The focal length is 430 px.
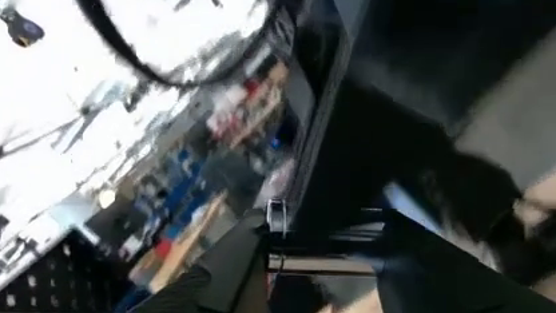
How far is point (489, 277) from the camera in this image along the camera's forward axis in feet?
0.227

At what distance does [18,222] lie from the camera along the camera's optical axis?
4.069 meters

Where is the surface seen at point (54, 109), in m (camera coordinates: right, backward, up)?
(-2.259, -4.405, 0.481)

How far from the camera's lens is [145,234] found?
14.617ft

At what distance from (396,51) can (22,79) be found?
14.191ft

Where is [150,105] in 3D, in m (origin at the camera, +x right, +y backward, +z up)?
(-1.485, -5.079, 0.601)

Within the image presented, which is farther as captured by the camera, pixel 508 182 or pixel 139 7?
pixel 139 7

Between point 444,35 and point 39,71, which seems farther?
point 39,71

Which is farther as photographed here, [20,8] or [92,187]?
[92,187]

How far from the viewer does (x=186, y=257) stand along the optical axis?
329.3cm

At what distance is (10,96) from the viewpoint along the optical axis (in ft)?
12.438

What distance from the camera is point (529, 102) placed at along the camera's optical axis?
2547 millimetres

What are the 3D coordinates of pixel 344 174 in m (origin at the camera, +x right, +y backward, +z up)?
(0.013, -0.087, -0.004)

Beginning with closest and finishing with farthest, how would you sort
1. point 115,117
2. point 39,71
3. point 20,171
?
point 39,71 → point 20,171 → point 115,117

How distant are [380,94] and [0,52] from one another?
401.8 centimetres

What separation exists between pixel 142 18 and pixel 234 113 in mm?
1390

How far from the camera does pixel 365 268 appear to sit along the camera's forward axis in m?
0.093

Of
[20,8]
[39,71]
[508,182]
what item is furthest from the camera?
[39,71]

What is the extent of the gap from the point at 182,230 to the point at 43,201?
1.380 meters

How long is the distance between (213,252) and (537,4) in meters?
0.088

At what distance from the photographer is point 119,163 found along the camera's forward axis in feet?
15.613

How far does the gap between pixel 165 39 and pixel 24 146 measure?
1729 millimetres

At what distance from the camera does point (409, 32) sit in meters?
0.091
